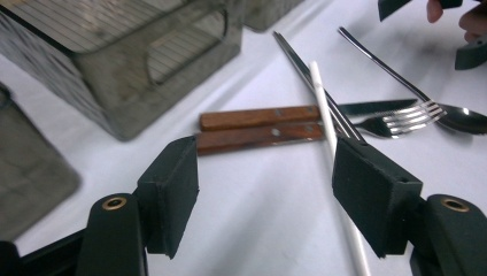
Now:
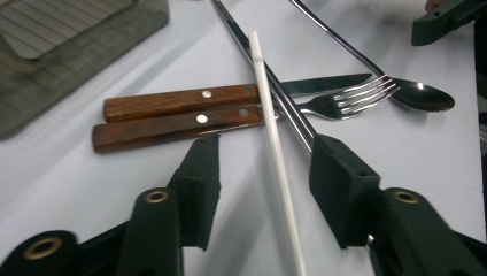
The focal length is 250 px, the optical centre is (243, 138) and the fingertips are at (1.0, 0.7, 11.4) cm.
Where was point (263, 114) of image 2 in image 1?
[325, 131]
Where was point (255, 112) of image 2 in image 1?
[318, 128]
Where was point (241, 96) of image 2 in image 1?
[305, 115]
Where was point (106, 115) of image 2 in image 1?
[202, 125]
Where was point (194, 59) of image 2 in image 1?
[263, 83]
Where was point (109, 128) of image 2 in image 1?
[205, 135]
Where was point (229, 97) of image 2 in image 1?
[295, 115]
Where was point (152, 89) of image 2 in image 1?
[232, 106]
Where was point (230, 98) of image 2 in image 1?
[296, 116]
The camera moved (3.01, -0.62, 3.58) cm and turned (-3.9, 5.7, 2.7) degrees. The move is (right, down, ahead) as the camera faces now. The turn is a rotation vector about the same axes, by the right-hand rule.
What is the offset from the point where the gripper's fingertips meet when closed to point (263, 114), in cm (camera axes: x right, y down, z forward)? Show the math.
In image 1: (325, 131)
Lens distortion: small
Corrected for the turn = (325, 131) rotated by (3.9, -5.7, -2.7) degrees = (298, 111)
Parallax in x = 298 - 263 = 35 px
Pixels from centre = 298 - 243 = 55 px
Depth = (focal length · move right - pixels from centre · move ahead) / parallax = (250 · 3.01 - 55 · 3.58) / 35 = (752.5 - 196.9) / 35 = 555.6 / 35 = 15.9 cm
Right of the camera = (x - centre x) · depth / focal length = (263 - 243) · 15.9 / 250 = 1.3 cm
Down from the camera = (y - centre y) · depth / focal length = (114 - 138) · 15.9 / 250 = -1.5 cm
From the fingertips = (right, down, depth) - fingertips = (1.3, -1.5, 15.9) - (1.0, 0.7, 11.4) = (0.3, -2.2, 4.5) cm
If I closed now, would that point be between the fingertips? no
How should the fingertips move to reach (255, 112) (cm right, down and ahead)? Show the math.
In image 1: (318, 128)
Lens distortion: small
Corrected for the turn = (318, 128) rotated by (3.9, -5.7, -2.7) degrees = (291, 108)
Parallax in x = 291 - 255 = 36 px
Pixels from centre = 291 - 243 = 48 px
Depth = (focal length · move right - pixels from centre · move ahead) / parallax = (250 · 3.01 - 48 · 3.58) / 36 = (752.5 - 171.84) / 36 = 580.66 / 36 = 16.1 cm
Right of the camera = (x - centre x) · depth / focal length = (255 - 243) · 16.1 / 250 = 0.8 cm
Down from the camera = (y - centre y) · depth / focal length = (112 - 138) · 16.1 / 250 = -1.7 cm
From the fingertips = (right, down, depth) - fingertips = (0.8, -1.7, 16.1) - (1.0, 0.7, 11.4) = (-0.2, -2.4, 4.7) cm
If I closed now, would that point be between the fingertips? no
